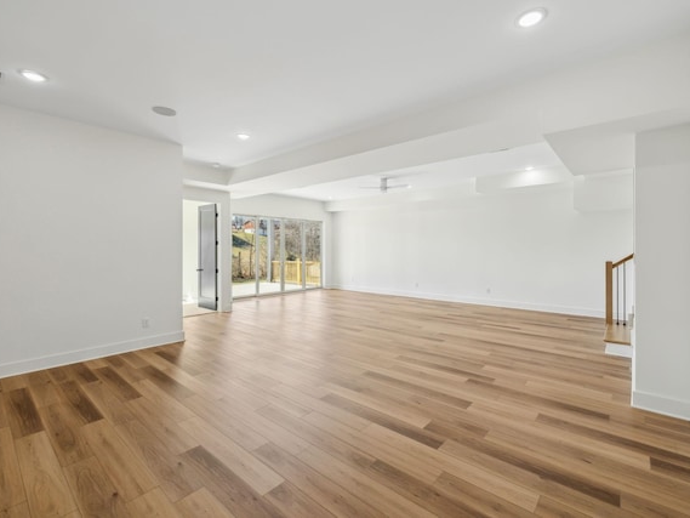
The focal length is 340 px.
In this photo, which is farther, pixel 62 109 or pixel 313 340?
pixel 313 340

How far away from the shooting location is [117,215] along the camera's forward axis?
4198 mm

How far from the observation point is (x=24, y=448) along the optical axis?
7.33 feet

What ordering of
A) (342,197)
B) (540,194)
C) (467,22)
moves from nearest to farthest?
(467,22) → (540,194) → (342,197)

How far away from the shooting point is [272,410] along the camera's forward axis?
2.72 meters

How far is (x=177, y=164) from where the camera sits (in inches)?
186

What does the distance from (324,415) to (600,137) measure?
339cm

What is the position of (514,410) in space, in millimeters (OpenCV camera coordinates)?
(1370, 1220, 2682)

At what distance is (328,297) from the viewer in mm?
9072

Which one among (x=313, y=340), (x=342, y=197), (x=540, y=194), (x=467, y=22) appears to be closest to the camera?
(x=467, y=22)

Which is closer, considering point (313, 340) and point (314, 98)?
point (314, 98)

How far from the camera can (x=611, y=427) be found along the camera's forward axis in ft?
7.95

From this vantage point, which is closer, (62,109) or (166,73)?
(166,73)

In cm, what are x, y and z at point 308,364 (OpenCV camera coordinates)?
(-41, 119, 381)

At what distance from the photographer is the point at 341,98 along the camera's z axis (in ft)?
10.7

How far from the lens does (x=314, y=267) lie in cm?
1080

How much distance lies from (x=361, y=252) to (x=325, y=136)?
626cm

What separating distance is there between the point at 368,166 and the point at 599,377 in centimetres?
360

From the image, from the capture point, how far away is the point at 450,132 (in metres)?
3.35

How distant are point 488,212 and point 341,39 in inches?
248

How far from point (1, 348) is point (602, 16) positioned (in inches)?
228

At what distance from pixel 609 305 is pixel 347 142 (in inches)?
172

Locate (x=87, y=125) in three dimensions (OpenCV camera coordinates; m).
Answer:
(-2.97, -1.55, 3.94)
